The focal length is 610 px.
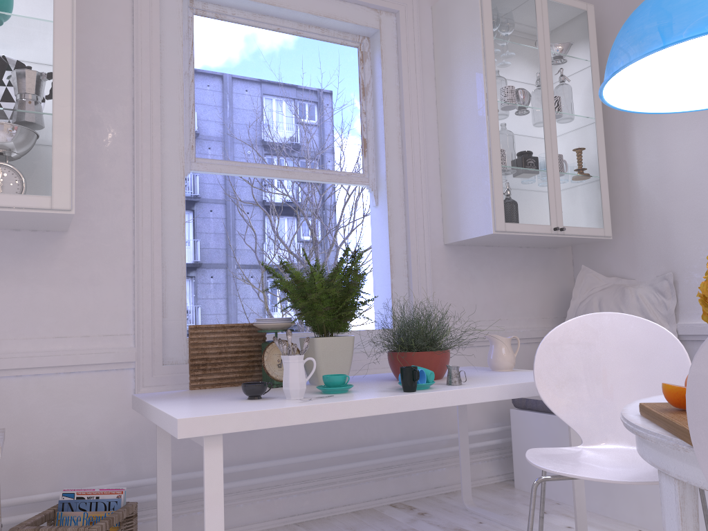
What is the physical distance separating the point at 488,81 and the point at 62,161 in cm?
194

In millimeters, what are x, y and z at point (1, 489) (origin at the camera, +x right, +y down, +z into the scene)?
(-1257, 801, 2189)

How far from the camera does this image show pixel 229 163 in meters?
2.86

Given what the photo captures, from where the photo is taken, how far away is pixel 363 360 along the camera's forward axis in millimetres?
2928

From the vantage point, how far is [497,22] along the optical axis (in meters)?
3.03

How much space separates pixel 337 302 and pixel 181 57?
4.40 ft

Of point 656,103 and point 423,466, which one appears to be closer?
point 656,103

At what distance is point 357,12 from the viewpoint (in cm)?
316

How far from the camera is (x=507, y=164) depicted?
297 centimetres

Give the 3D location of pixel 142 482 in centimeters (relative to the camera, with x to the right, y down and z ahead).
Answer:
(-81, 83, 235)

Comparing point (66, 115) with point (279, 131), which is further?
point (279, 131)

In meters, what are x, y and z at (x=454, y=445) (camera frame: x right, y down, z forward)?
(0.51, 0.92, 3.13)

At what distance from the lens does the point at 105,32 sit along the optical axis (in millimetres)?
2520

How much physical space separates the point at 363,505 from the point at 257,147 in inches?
68.3

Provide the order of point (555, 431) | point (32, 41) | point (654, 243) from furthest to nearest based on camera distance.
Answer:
point (654, 243) → point (555, 431) → point (32, 41)

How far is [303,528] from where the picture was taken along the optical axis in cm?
254

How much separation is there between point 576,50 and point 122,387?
280 cm

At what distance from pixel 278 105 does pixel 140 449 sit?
1.70 metres

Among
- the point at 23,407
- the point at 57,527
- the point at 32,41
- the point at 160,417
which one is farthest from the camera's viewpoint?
the point at 23,407

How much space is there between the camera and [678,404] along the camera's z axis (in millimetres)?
1129

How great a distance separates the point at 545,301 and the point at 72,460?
2.53 meters

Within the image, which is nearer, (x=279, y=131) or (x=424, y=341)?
(x=424, y=341)

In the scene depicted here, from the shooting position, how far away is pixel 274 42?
305cm
